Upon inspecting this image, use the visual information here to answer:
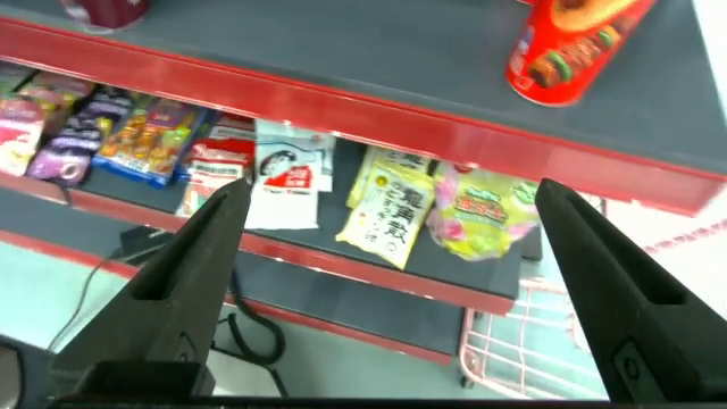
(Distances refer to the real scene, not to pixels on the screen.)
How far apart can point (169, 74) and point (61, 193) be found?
606 millimetres

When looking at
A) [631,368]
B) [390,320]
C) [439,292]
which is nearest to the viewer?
[631,368]

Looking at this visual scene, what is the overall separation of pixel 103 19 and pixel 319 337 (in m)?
0.965

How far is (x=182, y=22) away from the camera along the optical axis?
13.00 inches

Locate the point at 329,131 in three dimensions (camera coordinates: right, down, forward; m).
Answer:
(-0.028, -0.065, 0.323)

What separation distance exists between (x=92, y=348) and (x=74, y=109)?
3.164ft

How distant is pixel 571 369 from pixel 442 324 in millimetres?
388

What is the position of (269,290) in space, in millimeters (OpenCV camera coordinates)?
(-264, 242, 1054)

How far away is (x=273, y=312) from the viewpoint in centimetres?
105.6

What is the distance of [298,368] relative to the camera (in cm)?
106.7

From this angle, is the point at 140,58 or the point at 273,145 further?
the point at 273,145

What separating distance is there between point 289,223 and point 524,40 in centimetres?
51.2

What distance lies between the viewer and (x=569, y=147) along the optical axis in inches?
11.29

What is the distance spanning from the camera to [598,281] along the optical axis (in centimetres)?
9.0

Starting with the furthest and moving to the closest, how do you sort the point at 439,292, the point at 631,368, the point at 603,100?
1. the point at 439,292
2. the point at 603,100
3. the point at 631,368

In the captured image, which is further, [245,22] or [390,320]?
[390,320]

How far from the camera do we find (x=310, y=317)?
40.61 inches

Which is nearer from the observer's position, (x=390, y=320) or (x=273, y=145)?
(x=273, y=145)

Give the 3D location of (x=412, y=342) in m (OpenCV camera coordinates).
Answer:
(0.137, 0.373, 1.006)

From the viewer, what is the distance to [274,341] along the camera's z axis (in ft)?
3.559

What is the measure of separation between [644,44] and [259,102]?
35.6 centimetres

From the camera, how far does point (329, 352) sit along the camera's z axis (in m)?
1.083

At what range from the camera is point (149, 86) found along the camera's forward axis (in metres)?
0.335
